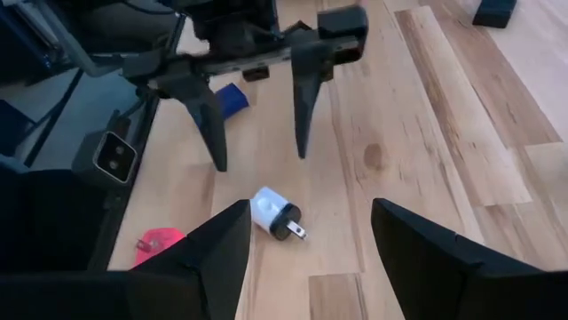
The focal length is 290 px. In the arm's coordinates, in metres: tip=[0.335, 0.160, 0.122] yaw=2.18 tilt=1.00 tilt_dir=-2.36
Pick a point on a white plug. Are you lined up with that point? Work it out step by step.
White plug: pixel (272, 213)
Where the gripper would land if lowered vertically: (350, 284)
Offset right in the picture ≈ -0.050 m
Offset up in the picture ≈ 0.047 m
Picture right, in the arm's axes = (cos(yaw), sin(yaw)) = (cos(2.18), sin(2.18)) = (-0.572, 0.820)
Picture up, in the arm's axes = (-sin(yaw), cos(yaw)) = (-0.820, -0.572)
Move = offset right × picture right + offset up × picture up = -0.050 × (-0.572, 0.820) + 0.047 × (-0.820, -0.572) = (-0.010, -0.068) m
Goal = tip + move = (0.335, 0.160) + (-0.010, -0.068) = (0.325, 0.092) m
Distance to move = √((-0.010)² + (-0.068)²) = 0.069 m
Lined up (within 0.02 m)? 0.069 ≥ 0.02, so no
